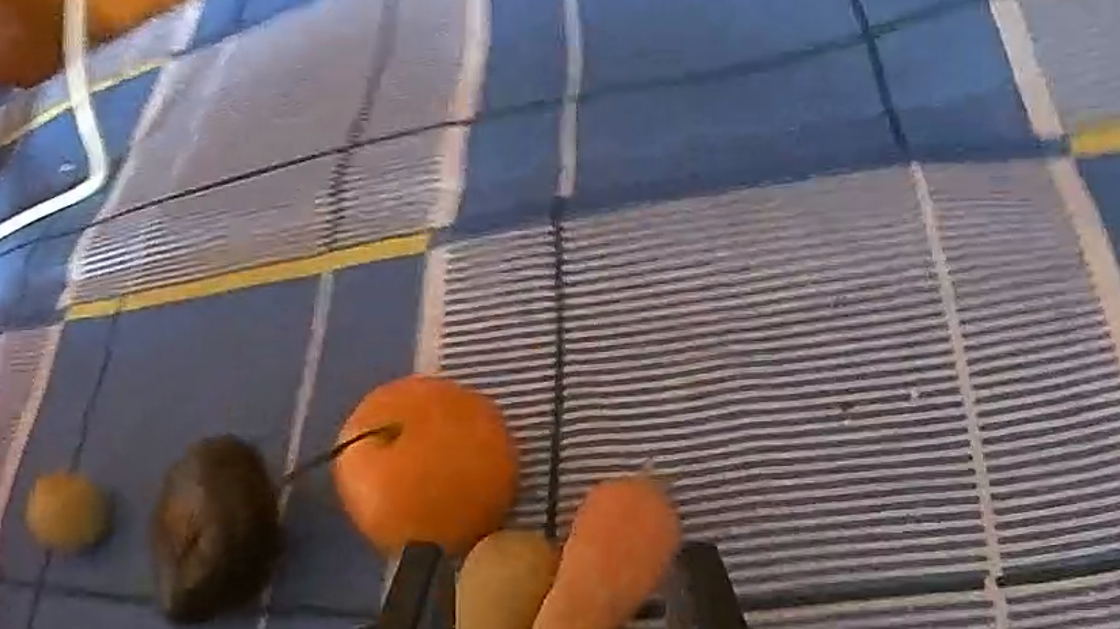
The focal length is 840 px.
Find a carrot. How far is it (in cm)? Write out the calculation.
Position in the image: (597, 591)
Endpoints: (553, 585), (635, 617)
Size in the image = √((635 - 553)² + (617 - 585)²) = 88 px
Actual size ≈ 1.6 cm
Distance = focal length · actual size / size in the image = 840 · 1.6 / 88 = 15.3 cm
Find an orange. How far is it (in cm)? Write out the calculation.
Position in the image: (426, 482)
Endpoints: (330, 469), (519, 462)
Size in the image = √((519 - 330)² + (469 - 462)²) = 189 px
Actual size ≈ 4.1 cm
Distance = focal length · actual size / size in the image = 840 · 4.1 / 189 = 18.2 cm
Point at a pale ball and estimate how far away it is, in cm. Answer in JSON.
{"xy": [504, 591], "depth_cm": 15.9}
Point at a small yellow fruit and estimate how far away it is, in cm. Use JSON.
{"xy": [70, 512], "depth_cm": 21.6}
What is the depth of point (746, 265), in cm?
20.2
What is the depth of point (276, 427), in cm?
22.8
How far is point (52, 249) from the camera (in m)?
0.322
